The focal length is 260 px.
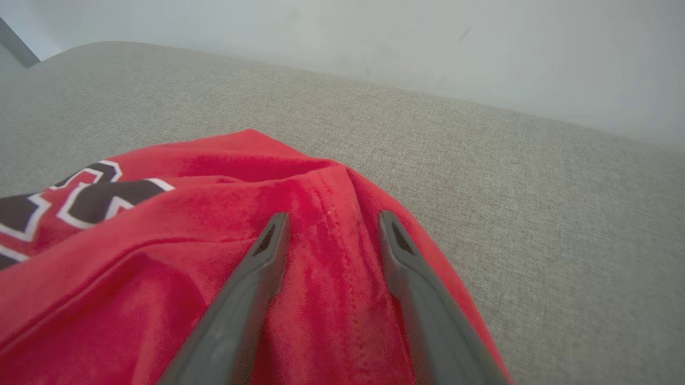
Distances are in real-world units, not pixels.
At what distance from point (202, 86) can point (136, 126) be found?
0.067m

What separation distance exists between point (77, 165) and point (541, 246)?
303 mm

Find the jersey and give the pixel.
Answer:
[160,257]

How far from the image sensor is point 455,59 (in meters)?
0.316

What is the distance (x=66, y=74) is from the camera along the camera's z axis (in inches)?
13.04

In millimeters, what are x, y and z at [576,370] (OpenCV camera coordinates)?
(83, 57, 89)

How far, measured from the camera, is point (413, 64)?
34.2 cm

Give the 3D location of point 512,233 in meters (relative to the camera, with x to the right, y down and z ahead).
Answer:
(0.080, 0.010, 0.122)

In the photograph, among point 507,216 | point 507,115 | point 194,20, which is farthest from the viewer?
point 194,20

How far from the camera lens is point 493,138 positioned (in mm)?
162

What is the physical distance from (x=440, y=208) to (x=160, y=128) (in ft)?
0.710

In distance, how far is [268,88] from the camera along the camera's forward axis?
0.231 metres

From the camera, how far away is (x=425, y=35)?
12.27 inches

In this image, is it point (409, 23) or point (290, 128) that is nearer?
point (290, 128)

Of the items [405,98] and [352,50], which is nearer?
[405,98]

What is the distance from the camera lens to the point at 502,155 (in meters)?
0.151

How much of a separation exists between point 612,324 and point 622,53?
0.999ft

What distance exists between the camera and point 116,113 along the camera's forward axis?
230mm
